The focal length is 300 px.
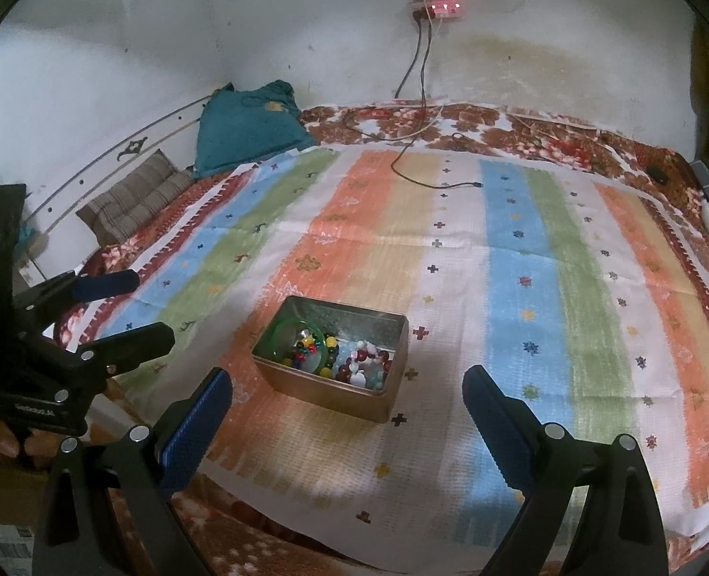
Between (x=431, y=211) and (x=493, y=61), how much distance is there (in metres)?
0.744

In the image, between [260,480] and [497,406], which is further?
[260,480]

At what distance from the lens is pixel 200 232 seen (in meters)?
0.590

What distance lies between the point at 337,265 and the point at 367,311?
0.541ft

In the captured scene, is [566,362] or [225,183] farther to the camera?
[225,183]

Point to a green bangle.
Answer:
[295,324]

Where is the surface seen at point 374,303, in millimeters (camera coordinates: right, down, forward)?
(27, 20, 392)

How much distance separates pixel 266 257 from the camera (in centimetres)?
48.6

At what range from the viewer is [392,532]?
7.19 inches

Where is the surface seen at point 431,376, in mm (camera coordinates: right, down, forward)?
(84, 96, 304)

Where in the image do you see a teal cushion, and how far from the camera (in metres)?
[247, 127], 0.860 metres

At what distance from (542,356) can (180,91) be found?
1.403 m

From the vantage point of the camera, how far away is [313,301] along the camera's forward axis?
1.069 feet

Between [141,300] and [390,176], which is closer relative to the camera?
[141,300]

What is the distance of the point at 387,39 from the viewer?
2.556 ft

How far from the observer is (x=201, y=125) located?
0.943 meters

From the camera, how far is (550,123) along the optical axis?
2.396 ft

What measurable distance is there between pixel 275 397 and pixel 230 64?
143.3 cm

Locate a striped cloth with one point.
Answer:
(512, 285)

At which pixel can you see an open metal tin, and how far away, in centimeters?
(396,357), 26.2 centimeters

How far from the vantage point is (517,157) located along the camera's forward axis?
0.678 meters
